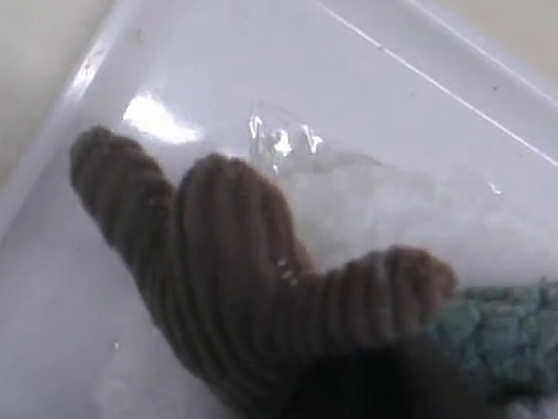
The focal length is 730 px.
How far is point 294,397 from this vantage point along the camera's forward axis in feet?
0.303

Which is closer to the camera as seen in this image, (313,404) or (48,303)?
(313,404)

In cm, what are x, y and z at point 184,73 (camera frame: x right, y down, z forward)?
(-2.9, -4.2, 23.0)

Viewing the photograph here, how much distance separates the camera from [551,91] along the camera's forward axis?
24.8 centimetres

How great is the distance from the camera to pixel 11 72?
22.3 centimetres

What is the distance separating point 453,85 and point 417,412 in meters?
0.177

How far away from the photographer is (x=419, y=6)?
0.780 ft

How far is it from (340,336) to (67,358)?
152mm

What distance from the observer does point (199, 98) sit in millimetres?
231

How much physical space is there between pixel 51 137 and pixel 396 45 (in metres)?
0.112

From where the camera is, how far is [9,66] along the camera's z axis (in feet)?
0.730

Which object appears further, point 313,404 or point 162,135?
point 162,135

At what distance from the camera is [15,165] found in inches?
8.81

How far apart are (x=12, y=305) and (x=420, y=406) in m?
0.169

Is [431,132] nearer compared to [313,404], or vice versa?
[313,404]

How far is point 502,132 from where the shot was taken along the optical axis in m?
0.249

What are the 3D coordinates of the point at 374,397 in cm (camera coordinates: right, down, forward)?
(1.4, 2.7, 10.3)

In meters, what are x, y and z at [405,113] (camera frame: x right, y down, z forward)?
(0.043, -0.032, 0.243)

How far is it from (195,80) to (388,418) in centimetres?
15.1

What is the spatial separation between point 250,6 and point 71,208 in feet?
0.271

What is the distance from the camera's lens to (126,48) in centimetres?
22.6
